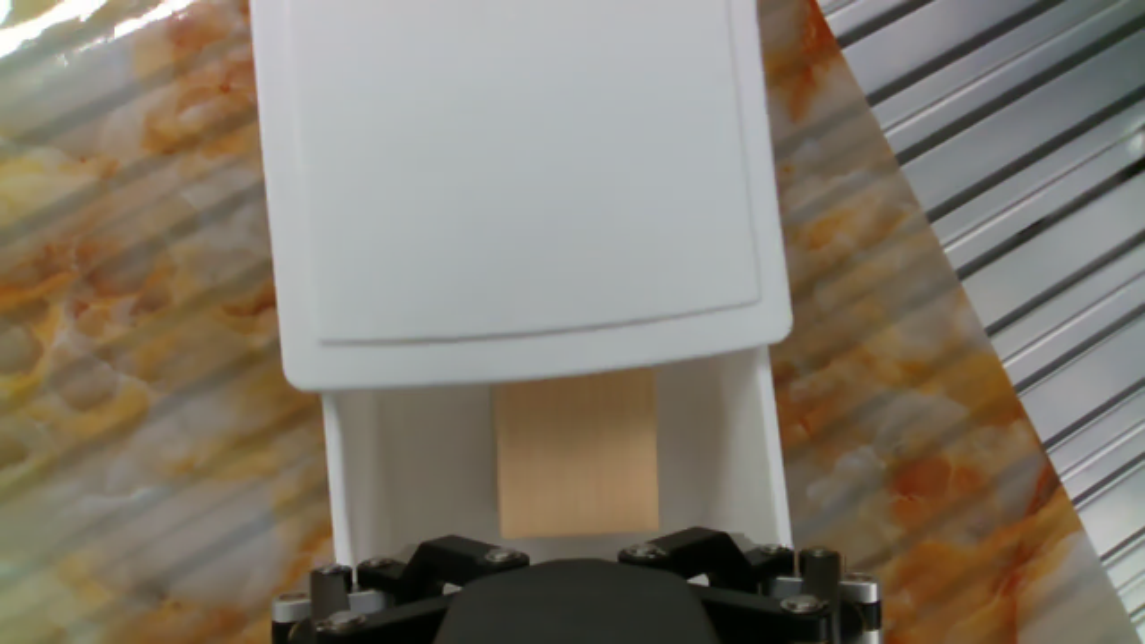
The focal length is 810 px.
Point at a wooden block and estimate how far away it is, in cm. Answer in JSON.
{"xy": [578, 489], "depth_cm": 30.2}
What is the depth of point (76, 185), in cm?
43.8
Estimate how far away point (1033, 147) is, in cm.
51.3
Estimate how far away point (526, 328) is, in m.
0.264
